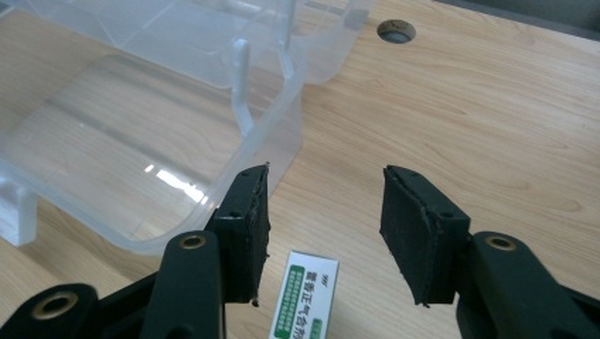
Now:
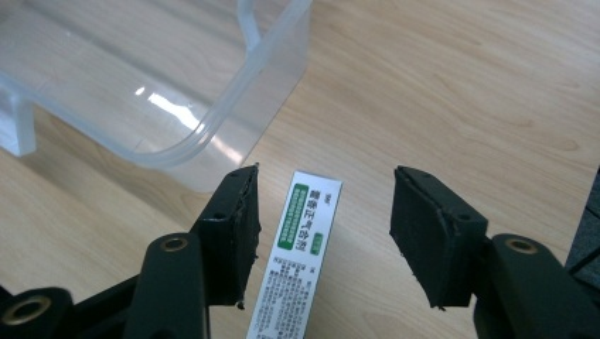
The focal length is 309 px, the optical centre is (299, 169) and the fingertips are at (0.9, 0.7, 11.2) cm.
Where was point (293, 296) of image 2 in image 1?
out of view
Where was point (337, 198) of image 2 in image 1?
[334, 279]
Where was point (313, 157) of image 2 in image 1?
[312, 232]
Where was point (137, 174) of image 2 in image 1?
[136, 257]
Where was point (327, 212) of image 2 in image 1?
[325, 295]
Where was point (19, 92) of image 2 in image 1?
[25, 184]
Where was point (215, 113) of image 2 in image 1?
[214, 192]
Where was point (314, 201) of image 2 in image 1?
[311, 283]
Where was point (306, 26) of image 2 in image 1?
[298, 108]
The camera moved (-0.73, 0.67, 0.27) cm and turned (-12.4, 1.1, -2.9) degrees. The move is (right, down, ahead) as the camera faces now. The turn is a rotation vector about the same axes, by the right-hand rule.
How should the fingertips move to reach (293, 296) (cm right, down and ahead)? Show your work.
Match in image 1: out of view, so can't triangulate
Depth by eye ≈ 15.4 cm
Right of the camera = (x - centre x) * depth / focal length = (293 - 299) * 15.4 / 309 = -0.3 cm
Down from the camera = (y - centre y) * depth / focal length = (296 - 169) * 15.4 / 309 = 6.3 cm
Offset = (right, down, depth) - fingertips = (-0.3, 6.3, 15.4) - (0.9, 0.7, 11.2) = (-1.2, 5.6, 4.2) cm
Between the fingers? no
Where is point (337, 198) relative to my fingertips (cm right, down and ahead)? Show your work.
Match in image 1: (334, 279)
Lens distortion: small
Corrected for the turn = (334, 279) rotated by (12.4, -1.1, 2.9) degrees = (323, 209)
Disparity in x = 323 - 337 = -14 px
Pixels from centre = 323 - 299 = 24 px
Depth = (focal length * move right - pixels from centre * move ahead) / disparity = (309 * (-0.73) - 24 * 0.27) / (-14) = (-225.57 - 6.48) / (-14) = -232.05 / (-14) = 16.6 cm
Right of the camera = (x - centre x) * depth / focal length = (337 - 299) * 16.6 / 309 = 2.0 cm
Down from the camera = (y - centre y) * depth / focal length = (198 - 169) * 16.6 / 309 = 1.6 cm
Offset = (right, down, depth) - fingertips = (2.0, 1.6, 16.6) - (0.9, 0.7, 11.2) = (1.1, 0.9, 5.4) cm
Between the fingers? no
